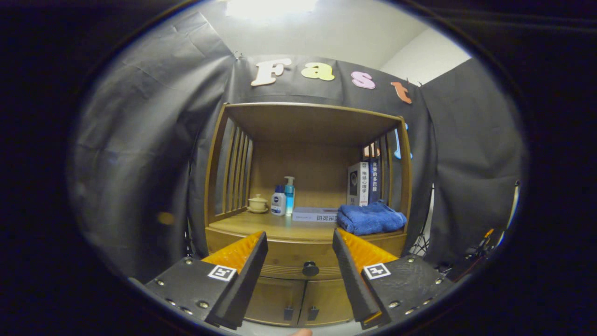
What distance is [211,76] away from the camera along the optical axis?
0.60 m

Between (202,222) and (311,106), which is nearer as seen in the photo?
(311,106)

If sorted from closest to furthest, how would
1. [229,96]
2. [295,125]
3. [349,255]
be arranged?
[349,255] < [295,125] < [229,96]

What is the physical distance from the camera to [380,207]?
0.42m

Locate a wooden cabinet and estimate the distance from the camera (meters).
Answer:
(308, 122), 0.489 meters

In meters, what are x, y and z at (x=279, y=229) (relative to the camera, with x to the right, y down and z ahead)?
(-0.065, 0.173, 0.385)

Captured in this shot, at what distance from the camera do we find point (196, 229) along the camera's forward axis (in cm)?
61.6

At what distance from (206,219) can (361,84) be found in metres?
1.29

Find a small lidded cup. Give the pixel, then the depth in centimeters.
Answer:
[257,203], 57.2 centimeters

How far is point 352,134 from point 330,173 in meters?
0.23

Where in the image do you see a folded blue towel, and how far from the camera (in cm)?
(371, 217), 34.3 cm

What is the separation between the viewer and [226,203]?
437 mm

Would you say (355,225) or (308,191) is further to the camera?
(308,191)

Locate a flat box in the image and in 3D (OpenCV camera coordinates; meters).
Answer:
[315, 214], at (0.042, 0.160, 0.513)

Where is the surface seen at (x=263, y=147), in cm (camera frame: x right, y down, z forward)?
(-19.0, -14.8, 70.8)

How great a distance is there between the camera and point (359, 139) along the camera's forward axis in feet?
1.98

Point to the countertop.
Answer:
(275,225)

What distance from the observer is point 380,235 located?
0.33m

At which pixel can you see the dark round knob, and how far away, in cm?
(310, 269), 25.4 cm

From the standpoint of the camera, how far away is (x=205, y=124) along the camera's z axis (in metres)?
0.68

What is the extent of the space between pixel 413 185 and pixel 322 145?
0.67 m

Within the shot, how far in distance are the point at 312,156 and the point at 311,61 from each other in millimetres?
957

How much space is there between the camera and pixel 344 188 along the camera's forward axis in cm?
69.4
